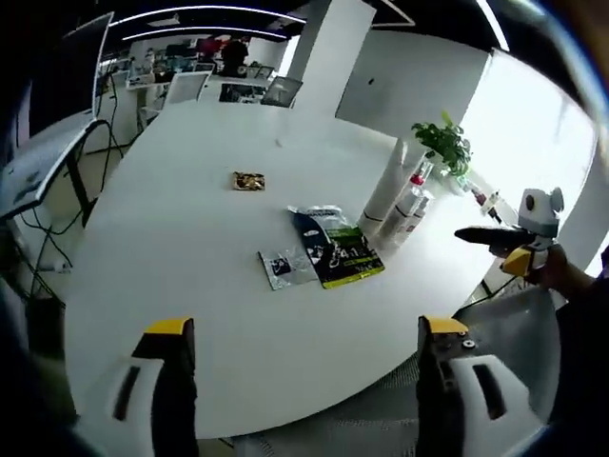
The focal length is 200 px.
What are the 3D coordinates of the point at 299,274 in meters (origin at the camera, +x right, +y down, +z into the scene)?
(-0.012, 0.060, 0.258)

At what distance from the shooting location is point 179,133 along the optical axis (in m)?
0.461

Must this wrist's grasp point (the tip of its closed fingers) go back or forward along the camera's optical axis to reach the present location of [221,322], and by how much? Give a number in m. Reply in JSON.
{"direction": "forward", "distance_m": 0.059}

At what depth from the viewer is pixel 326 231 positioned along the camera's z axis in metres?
0.324

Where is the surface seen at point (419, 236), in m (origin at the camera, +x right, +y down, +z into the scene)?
(0.255, 0.019, 0.413)

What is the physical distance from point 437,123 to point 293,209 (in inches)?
107.06

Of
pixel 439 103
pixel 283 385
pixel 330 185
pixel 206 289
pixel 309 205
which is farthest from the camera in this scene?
pixel 439 103

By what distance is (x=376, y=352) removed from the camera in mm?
202

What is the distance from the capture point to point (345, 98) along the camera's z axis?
3.093 m

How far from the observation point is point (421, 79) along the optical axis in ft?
6.317

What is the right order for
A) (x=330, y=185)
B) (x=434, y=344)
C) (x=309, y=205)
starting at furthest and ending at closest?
(x=330, y=185) → (x=309, y=205) → (x=434, y=344)

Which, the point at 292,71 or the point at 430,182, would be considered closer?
the point at 430,182

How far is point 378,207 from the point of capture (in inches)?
12.73

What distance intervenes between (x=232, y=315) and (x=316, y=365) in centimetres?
10.5

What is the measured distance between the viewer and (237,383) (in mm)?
143

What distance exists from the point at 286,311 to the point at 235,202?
7.87 inches

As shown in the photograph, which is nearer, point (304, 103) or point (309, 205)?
point (309, 205)

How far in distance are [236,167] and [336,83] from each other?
290.6 centimetres

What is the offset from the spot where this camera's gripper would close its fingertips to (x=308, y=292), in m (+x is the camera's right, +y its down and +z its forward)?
(0.003, 0.030, 0.118)

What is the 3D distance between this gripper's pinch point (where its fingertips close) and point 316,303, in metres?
0.118

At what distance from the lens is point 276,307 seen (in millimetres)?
216

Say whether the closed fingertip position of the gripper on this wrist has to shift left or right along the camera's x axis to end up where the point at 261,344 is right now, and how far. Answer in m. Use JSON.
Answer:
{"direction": "left", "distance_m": 0.047}

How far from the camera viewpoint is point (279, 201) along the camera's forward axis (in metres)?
0.354

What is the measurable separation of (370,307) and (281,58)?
4766 millimetres

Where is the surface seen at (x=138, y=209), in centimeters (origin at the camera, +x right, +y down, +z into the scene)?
(-28.0, -3.1, 24.1)

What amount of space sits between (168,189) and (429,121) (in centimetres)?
291.4
